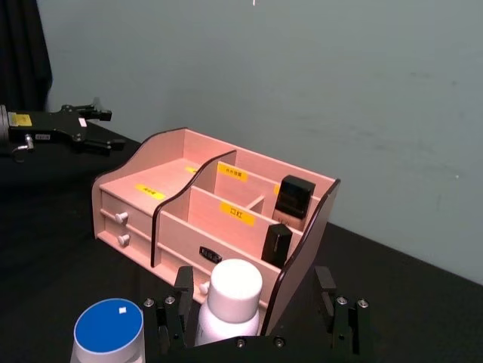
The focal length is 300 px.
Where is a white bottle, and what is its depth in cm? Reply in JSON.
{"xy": [229, 311], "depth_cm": 19.1}
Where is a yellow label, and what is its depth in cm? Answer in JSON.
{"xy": [237, 213], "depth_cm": 36.6}
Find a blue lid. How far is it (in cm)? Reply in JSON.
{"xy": [111, 323], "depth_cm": 25.1}
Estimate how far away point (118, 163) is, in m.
0.669
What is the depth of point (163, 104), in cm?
73.6
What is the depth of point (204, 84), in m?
0.657
